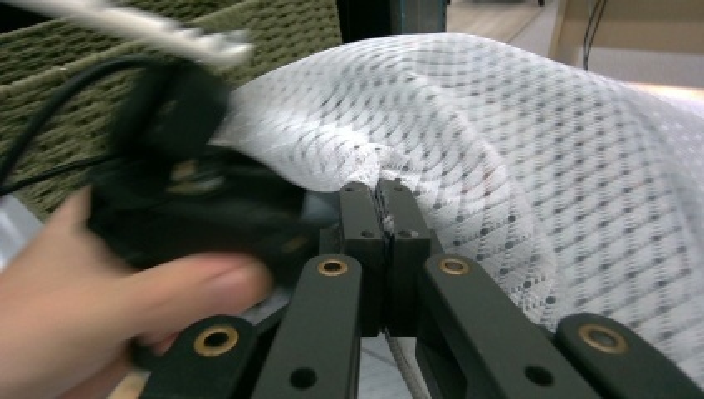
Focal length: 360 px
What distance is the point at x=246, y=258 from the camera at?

Roughly 12.9 cm

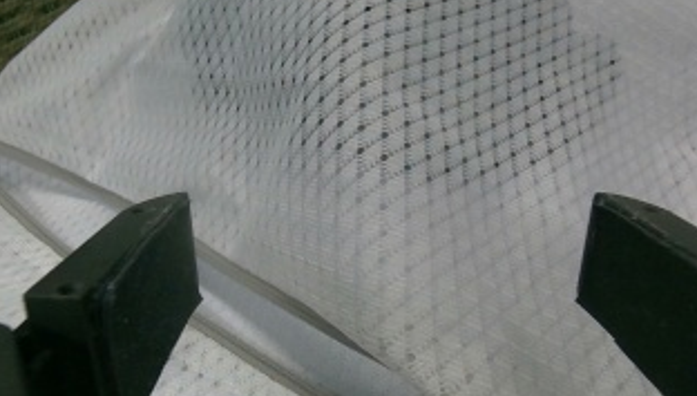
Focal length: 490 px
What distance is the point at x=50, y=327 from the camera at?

Roughly 6.5 cm

